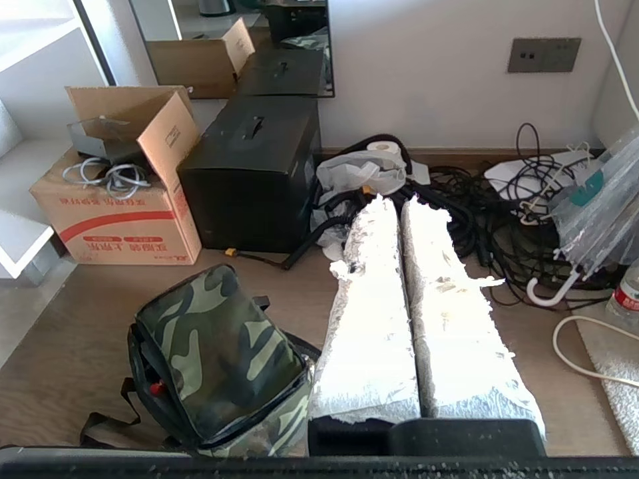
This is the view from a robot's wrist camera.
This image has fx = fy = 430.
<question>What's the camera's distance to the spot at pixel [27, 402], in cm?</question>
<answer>87 cm</answer>
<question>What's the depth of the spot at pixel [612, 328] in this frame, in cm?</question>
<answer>84 cm</answer>
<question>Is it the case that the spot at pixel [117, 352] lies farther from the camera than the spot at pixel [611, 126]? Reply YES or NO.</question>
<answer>NO</answer>
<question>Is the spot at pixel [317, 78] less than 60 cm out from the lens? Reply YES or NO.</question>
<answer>NO</answer>
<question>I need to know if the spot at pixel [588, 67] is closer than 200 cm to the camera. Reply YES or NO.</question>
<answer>YES</answer>
